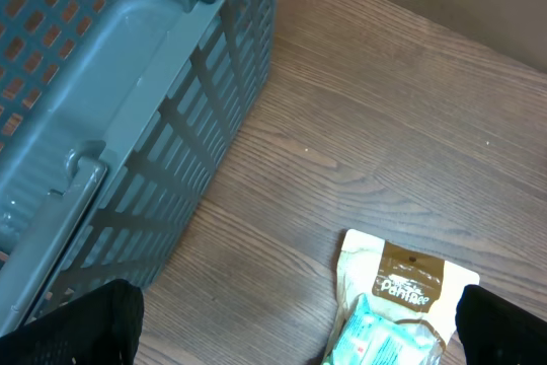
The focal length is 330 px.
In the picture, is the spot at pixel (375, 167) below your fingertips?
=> No.
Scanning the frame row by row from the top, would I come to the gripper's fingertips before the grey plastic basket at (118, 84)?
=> No.
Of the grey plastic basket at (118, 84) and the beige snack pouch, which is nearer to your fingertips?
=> That's the beige snack pouch.
